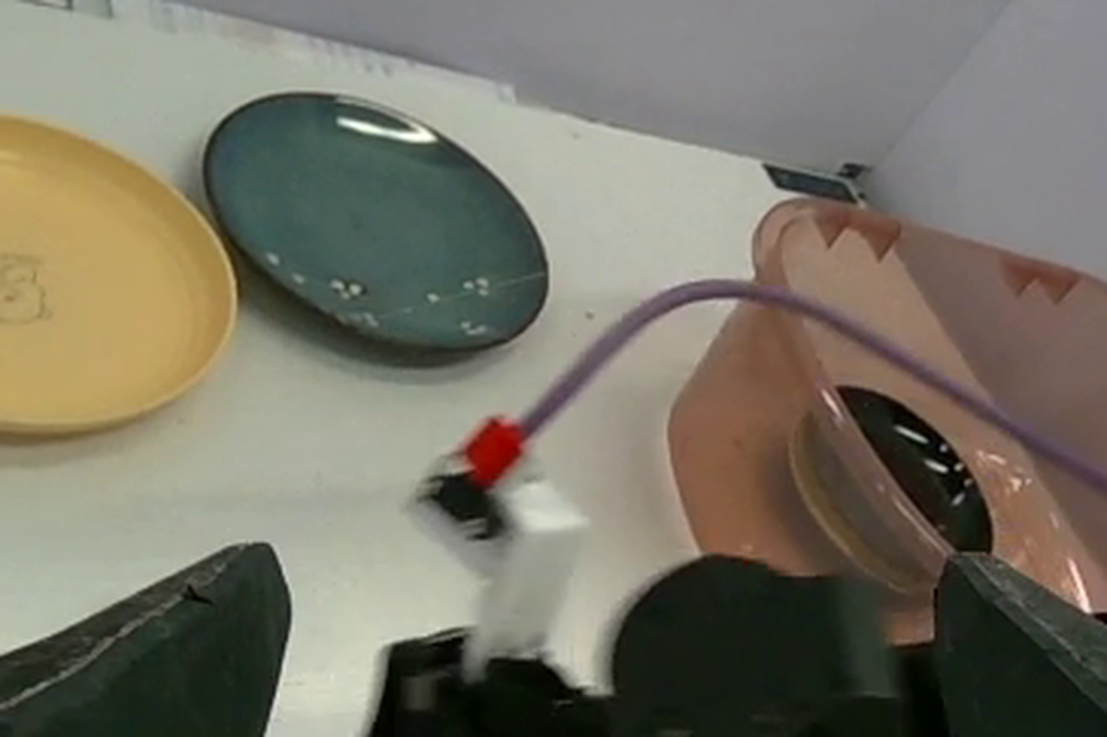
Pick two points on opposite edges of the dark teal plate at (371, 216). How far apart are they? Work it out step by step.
True size ~ 21.2 cm
Edge pixels: (218, 126), (536, 317)
Size in pixels = sqrt((536 - 218)**2 + (317 - 126)**2) = 371 px
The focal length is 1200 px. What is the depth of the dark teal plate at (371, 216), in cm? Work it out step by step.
Distance from the camera = focal length * true size / size in pixels = 1200 * 21.2 / 371 = 68.6 cm
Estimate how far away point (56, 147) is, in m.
0.611
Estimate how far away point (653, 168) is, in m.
0.952
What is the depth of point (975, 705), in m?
0.132
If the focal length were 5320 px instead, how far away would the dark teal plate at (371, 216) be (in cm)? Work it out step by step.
Distance from the camera = focal length * true size / size in pixels = 5320 * 21.2 / 371 = 304.0 cm
